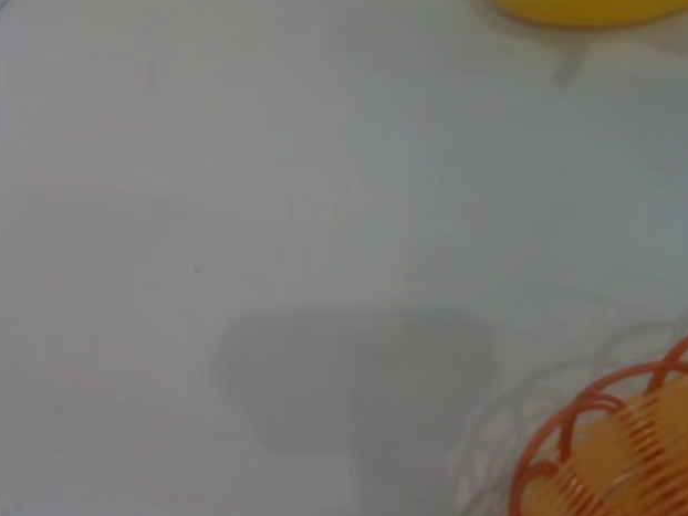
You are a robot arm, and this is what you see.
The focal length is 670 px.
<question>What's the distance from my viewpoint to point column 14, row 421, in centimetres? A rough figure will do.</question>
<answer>That's 27 cm.</answer>
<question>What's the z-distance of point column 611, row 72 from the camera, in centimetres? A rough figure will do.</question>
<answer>I'd estimate 33 cm.</answer>
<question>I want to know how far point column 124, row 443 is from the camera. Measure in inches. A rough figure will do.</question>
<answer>10 in, roughly.</answer>
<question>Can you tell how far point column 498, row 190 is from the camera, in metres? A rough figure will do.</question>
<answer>It's 0.30 m away.</answer>
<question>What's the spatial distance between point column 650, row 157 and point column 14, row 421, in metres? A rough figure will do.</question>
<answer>0.29 m</answer>
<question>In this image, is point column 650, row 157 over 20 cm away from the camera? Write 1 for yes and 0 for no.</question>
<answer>1</answer>
